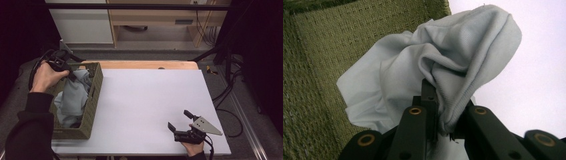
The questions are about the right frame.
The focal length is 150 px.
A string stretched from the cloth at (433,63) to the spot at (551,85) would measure 36.9cm.
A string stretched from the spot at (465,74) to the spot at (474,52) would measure 1.5cm.
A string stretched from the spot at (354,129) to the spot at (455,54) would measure 28.2cm.
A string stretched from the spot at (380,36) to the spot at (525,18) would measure 31.1cm.
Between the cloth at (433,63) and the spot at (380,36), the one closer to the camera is the cloth at (433,63).
